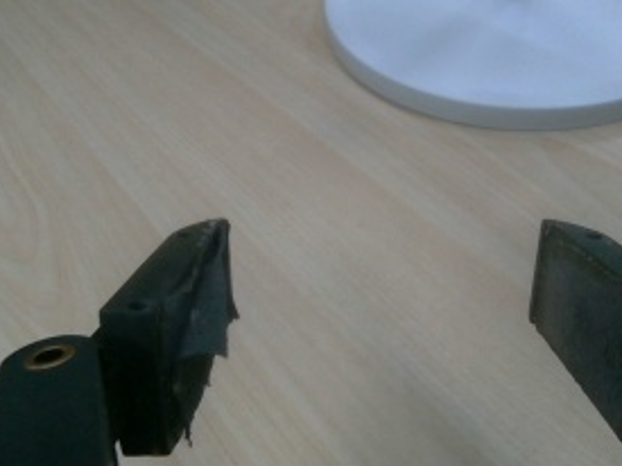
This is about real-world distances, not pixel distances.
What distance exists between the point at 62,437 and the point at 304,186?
16.4 centimetres

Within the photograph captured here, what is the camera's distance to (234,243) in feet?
0.655

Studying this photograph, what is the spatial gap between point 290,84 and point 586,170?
0.472 ft

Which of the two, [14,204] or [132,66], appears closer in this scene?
[14,204]

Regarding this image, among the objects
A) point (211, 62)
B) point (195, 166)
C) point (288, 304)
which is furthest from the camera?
point (211, 62)

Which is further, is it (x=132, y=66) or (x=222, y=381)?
(x=132, y=66)

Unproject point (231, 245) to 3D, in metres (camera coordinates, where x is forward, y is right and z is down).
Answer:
(0.200, -0.031, 0.005)

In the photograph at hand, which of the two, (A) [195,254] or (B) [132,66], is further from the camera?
(B) [132,66]

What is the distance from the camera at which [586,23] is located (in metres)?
0.225

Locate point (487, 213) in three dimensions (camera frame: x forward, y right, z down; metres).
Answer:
(0.186, 0.068, -0.008)

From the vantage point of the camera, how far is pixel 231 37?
0.283 metres

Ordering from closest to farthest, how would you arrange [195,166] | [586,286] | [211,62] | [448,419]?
[586,286], [448,419], [195,166], [211,62]

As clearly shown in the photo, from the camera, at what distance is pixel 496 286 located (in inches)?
6.67

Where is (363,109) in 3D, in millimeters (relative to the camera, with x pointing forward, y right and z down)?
(230, 25, -59)

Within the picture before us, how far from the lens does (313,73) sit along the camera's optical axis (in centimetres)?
25.2

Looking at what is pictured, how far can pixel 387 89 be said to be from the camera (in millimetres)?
227

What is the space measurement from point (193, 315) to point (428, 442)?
99mm

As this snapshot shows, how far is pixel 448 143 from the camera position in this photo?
0.209 metres

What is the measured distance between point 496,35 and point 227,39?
14.8 centimetres

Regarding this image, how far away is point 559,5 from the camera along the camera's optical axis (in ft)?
0.773

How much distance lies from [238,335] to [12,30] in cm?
28.6

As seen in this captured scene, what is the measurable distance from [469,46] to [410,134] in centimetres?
5.7

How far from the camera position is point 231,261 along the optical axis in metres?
0.195
